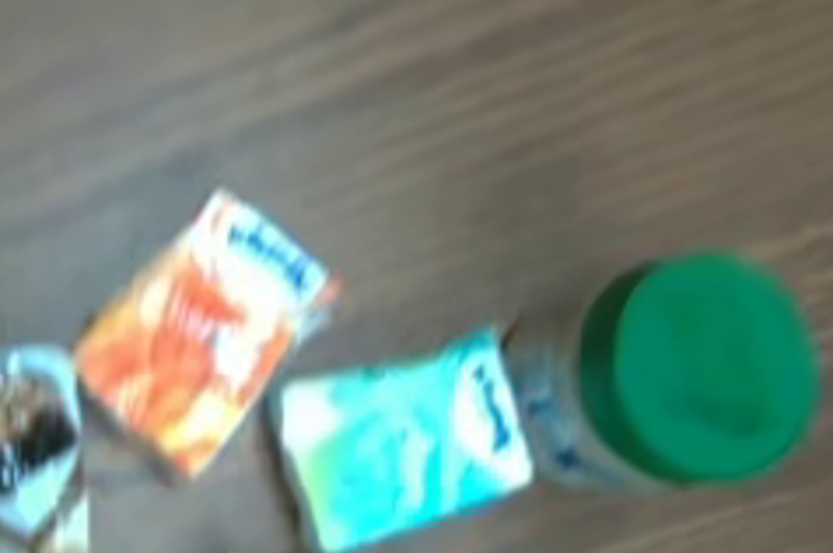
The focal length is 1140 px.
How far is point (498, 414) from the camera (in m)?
0.357
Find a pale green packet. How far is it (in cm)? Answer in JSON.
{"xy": [400, 432], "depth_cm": 34.6}
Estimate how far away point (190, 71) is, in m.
0.376
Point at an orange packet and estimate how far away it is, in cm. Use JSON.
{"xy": [197, 330], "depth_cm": 33.4}
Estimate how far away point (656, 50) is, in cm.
42.8
